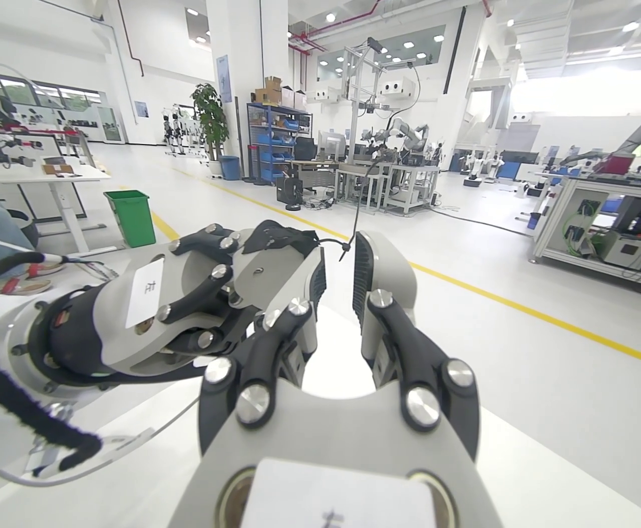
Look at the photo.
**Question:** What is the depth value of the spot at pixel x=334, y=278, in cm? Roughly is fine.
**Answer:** Depth: 194 cm.

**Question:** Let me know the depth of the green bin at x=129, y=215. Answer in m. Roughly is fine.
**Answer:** Its depth is about 1.91 m.

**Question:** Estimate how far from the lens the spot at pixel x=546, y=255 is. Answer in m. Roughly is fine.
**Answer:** About 2.44 m.

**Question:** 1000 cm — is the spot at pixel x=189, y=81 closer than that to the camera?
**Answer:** yes

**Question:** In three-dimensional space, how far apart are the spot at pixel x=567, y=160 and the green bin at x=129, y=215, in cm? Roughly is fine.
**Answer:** Straight line: 566 cm.

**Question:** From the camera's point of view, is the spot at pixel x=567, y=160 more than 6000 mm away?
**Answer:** no

